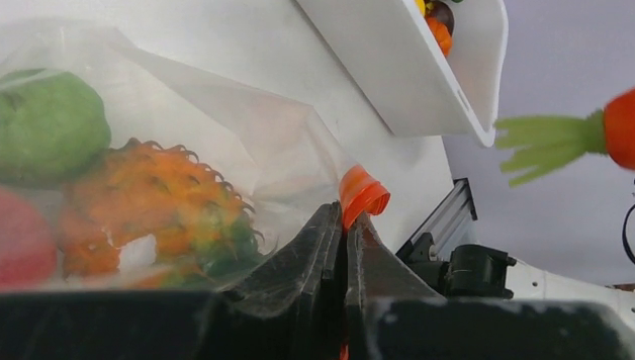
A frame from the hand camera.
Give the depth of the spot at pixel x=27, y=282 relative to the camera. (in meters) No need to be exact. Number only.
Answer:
0.28
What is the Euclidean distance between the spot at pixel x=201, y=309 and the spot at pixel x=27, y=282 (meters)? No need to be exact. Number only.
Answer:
0.29
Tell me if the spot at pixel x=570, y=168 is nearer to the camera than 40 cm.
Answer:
no
